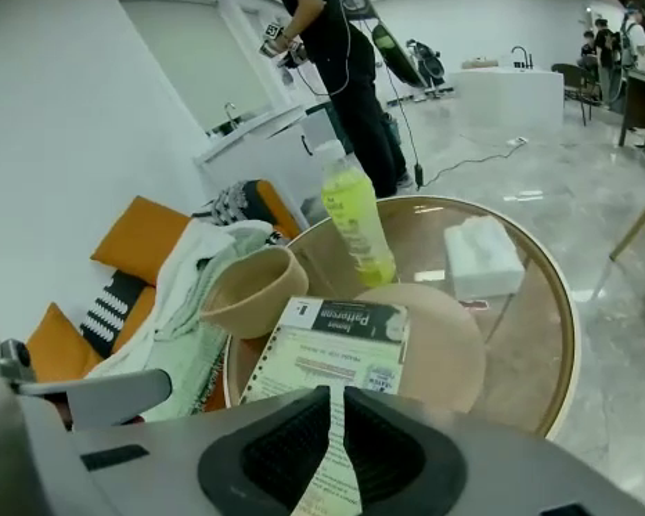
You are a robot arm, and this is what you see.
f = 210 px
What's the distance from my viewpoint to the book at 335,345? Measure in cm.
=> 21.7
Is the spot at 462,295 out past 33 cm from the camera? Yes or no?
=> no
Tell me how far it is between the book at 335,345 and the spot at 342,316. Measure in cm.
=> 3.7
Who's closer to the camera, the spot at 346,228 or the spot at 350,280?
=> spot at 346,228
Work out how far the spot at 234,342 is from the spot at 346,228. Measure in cm.
=> 32.0
dist the spot at 179,262 to the spot at 474,187? Measure in cm.
=> 164.4
Need to know how much deeper the spot at 474,187 is than the spot at 342,316. Measure in cm.
=> 87.4
